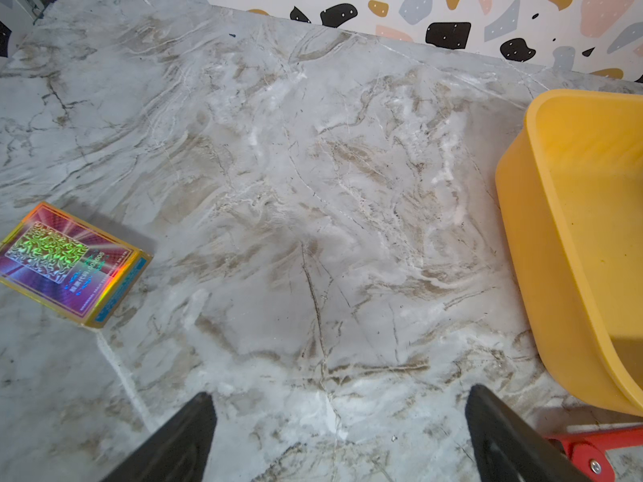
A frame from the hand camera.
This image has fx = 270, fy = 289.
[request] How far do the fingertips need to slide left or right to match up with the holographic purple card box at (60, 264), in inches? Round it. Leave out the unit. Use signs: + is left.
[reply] 8
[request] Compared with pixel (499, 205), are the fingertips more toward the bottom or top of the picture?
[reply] Bottom
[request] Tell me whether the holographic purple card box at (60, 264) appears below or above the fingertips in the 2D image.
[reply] Above
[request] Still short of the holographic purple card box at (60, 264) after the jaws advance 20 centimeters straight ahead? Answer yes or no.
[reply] No
